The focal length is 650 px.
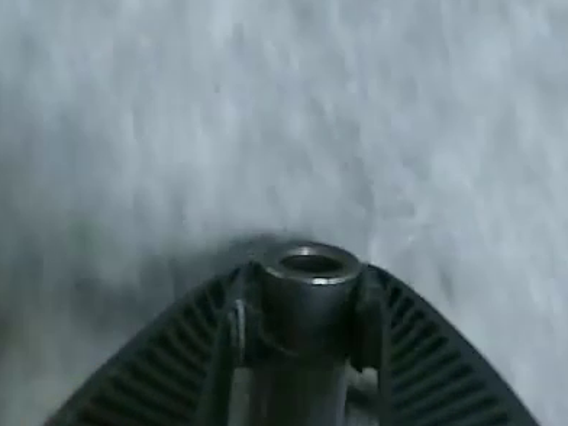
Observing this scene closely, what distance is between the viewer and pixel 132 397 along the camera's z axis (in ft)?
0.293

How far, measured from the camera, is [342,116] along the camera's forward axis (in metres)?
0.121

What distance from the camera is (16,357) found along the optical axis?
6.33 inches

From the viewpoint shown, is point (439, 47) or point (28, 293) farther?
point (28, 293)

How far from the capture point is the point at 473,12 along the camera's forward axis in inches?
4.27

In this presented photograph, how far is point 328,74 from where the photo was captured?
11.8 centimetres

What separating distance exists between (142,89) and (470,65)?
0.204ft

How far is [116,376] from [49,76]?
2.60 inches

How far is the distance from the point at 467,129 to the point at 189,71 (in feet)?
0.175

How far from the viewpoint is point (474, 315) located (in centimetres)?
13.2

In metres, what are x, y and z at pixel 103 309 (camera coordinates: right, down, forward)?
(-0.039, 0.021, 0.150)

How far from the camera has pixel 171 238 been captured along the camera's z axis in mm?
139

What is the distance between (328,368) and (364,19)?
62 mm

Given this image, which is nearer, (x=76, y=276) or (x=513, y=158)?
(x=513, y=158)

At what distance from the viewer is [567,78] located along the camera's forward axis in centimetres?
11.0

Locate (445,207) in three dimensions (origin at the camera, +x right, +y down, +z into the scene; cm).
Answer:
(3.1, -0.1, 12.4)

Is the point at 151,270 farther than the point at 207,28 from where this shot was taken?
Yes

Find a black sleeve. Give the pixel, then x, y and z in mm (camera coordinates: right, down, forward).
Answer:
(291,393), at (2, 31, 117)
